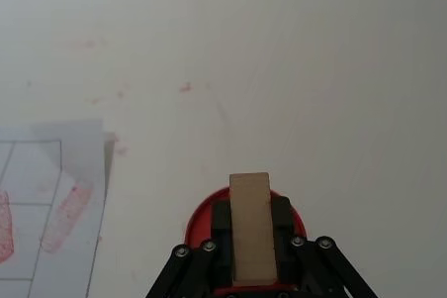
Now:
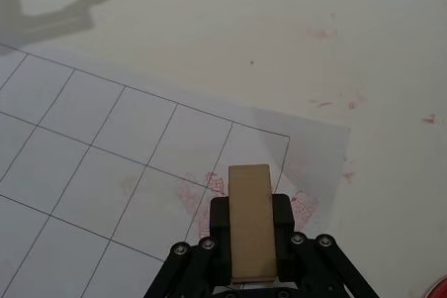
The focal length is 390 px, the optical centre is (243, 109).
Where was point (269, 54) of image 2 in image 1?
[43, 79]
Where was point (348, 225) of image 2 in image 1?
[124, 194]
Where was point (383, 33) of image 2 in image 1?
[142, 37]
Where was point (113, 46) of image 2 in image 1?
out of view
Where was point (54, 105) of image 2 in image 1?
out of view
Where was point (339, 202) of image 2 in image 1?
[114, 179]
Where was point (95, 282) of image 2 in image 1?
out of view
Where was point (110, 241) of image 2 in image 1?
out of view
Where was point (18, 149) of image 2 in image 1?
out of view
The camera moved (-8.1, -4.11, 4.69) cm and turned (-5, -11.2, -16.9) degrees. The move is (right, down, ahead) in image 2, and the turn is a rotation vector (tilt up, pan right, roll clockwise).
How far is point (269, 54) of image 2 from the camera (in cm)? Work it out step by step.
Same point in image 1: (43, 79)
Lens distortion: small
Without the rotation = (43, 79) rotated by (5, 11.2, 16.9) degrees = (149, 5)
Disparity in x = 149 - 269 = -120 px
Pixels from centre = 149 - 243 = -94 px
Depth = (focal length · move right - pixels from centre · move ahead) / disparity = (390 · (-8.1) - (-94) · 4.69) / (-120) = (-3159 - (-440.86)) / (-120) = -2718.14 / (-120) = 22.7 cm
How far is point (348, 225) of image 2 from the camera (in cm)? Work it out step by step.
Same point in image 1: (124, 194)
Lens distortion: small
Without the rotation = (124, 194) rotated by (5, 11.2, 16.9) degrees = (190, 131)
Disparity in x = 190 - 348 = -158 px
Pixels from centre = 190 - 243 = -53 px
Depth = (focal length · move right - pixels from centre · move ahead) / disparity = (390 · (-8.1) - (-53) · 4.69) / (-158) = (-3159 - (-248.57)) / (-158) = -2910.43 / (-158) = 18.4 cm
